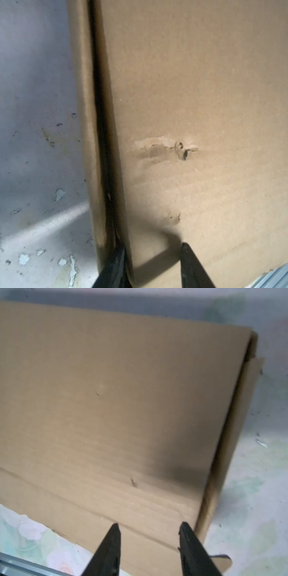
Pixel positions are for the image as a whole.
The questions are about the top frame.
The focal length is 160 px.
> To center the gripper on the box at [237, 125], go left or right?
right
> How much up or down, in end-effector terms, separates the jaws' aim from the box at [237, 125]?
5.9 cm up
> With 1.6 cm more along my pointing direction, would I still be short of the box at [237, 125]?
yep
